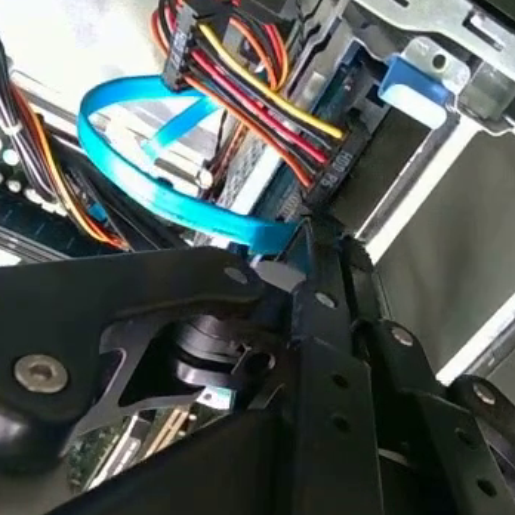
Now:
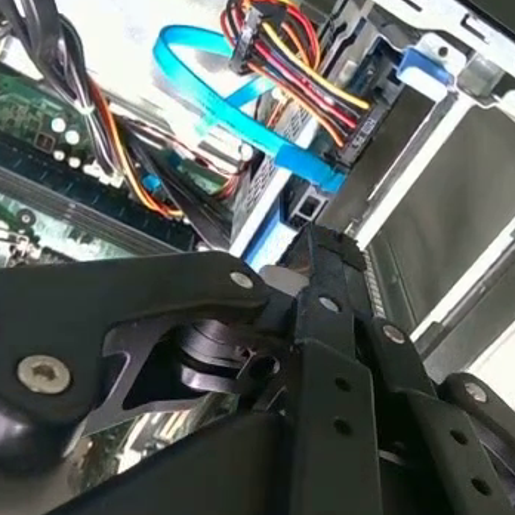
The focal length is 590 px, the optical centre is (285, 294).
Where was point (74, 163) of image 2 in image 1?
[15, 187]
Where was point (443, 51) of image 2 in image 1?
[439, 60]
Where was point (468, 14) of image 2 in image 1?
[472, 10]
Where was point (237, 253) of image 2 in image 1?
hidden
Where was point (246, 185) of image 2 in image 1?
hidden
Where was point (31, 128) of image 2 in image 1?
out of view
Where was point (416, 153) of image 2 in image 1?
[405, 192]
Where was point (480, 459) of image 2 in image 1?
on the gripper
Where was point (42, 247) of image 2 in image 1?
out of view
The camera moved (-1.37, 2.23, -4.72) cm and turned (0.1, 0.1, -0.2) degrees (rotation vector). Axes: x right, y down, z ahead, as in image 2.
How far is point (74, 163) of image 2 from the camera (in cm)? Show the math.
In image 1: (15, 187)
Lens distortion: small
Without the rotation = (15, 187) rotated by (-0.1, -0.1, 0.2) degrees = (14, 187)
Shift in x = 14 - 74 = -60 px
Pixels from centre = 14 - 285 = -271 px
Depth = (focal length * move right - pixels from centre * move ahead) / shift = (590 * (-1.37) - (-271) * (-4.72)) / (-60) = (-808.3 - 1279.12) / (-60) = -2087.42 / (-60) = 34.8 cm
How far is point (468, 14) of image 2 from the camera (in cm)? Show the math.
In image 1: (472, 10)
Lens distortion: small
Without the rotation = (472, 10) rotated by (-0.1, -0.1, 0.2) degrees = (472, 12)
Shift in x = 472 - 468 = 4 px, too small to triangulate
Depth by eye ~ 16.8 cm
